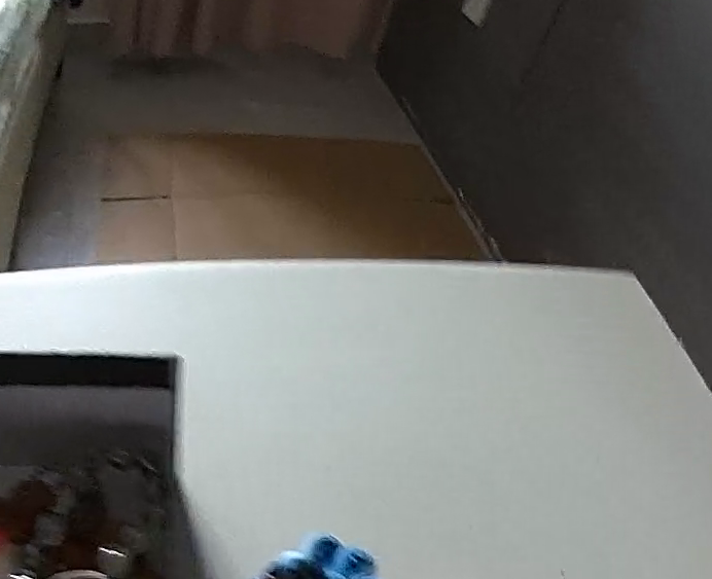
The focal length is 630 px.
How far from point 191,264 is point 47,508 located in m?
0.151

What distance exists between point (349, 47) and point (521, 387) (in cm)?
148.8

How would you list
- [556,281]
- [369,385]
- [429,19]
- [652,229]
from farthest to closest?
[429,19], [652,229], [556,281], [369,385]

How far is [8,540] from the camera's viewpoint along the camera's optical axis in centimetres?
15.2

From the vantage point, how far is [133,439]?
0.195 metres

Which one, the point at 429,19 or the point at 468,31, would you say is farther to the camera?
the point at 429,19

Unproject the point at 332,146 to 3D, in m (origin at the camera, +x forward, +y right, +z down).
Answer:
(1.341, -0.054, -0.310)

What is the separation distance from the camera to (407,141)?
4.743 ft

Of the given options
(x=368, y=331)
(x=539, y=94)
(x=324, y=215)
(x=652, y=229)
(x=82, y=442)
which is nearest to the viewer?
(x=82, y=442)

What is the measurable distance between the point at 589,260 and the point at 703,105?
0.995ft

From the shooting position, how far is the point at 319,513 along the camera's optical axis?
214mm

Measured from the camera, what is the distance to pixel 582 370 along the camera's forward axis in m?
0.305

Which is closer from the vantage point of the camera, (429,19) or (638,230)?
(638,230)

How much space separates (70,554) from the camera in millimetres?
159

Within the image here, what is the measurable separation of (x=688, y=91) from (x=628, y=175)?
160 millimetres

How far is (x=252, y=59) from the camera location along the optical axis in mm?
1595

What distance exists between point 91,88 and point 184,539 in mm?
1417

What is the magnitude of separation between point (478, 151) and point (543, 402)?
3.295ft

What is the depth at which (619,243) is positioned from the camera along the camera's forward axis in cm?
85.5

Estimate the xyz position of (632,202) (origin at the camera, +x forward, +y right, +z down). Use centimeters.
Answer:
(83.4, 37.8, -14.1)

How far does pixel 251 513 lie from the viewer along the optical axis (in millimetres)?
209

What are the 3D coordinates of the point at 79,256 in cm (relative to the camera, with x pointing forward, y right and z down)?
(94.1, -43.3, -7.4)

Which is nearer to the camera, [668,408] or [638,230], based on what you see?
[668,408]
